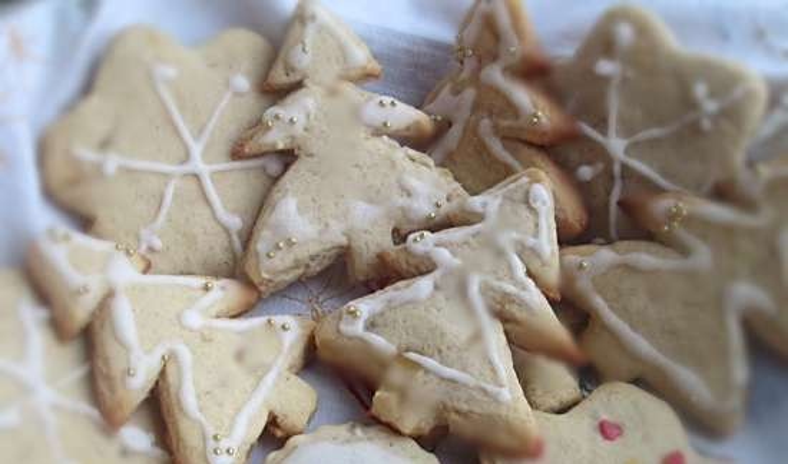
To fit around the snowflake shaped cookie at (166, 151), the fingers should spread 0.069 m.
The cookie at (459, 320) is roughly 0.062 m across.
